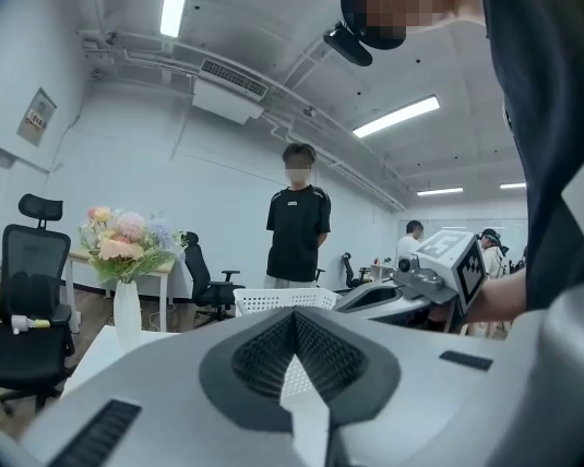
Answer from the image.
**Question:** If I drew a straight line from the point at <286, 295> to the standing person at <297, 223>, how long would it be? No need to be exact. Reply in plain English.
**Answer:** 62 centimetres or so.

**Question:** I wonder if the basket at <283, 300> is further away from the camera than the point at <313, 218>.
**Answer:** No

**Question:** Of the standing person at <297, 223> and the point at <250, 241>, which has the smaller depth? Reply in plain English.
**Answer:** It's the standing person at <297, 223>.

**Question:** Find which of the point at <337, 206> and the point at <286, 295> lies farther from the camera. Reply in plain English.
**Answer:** It would be the point at <337, 206>.

